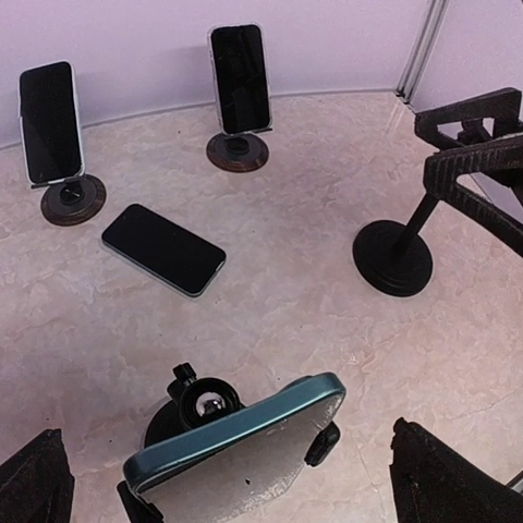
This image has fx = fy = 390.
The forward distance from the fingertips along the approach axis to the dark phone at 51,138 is 14.6 inches.
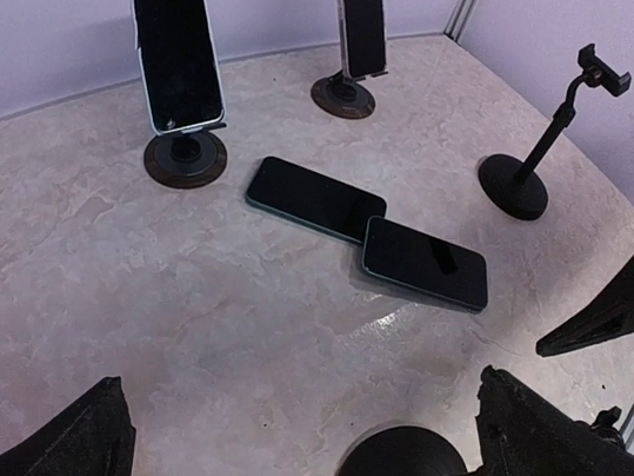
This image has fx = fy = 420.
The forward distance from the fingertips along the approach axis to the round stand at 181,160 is 13.6 inches.
